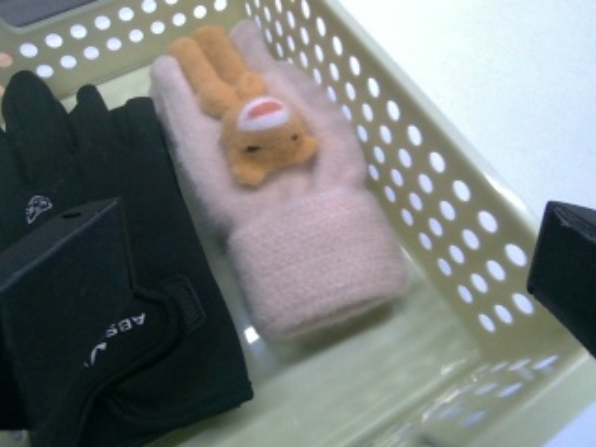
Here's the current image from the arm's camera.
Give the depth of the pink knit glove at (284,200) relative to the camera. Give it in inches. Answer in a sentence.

That's 7.1 in.

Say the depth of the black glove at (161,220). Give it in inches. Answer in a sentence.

The camera is 7.4 in from the black glove at (161,220).

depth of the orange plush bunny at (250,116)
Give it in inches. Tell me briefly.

Estimated at 7.0 in.

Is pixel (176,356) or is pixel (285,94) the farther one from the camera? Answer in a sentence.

It's pixel (285,94).

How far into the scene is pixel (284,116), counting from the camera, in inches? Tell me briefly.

7.0 in from the camera.

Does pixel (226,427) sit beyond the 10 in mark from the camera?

No

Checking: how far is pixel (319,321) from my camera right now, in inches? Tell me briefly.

About 6.5 in from the camera.

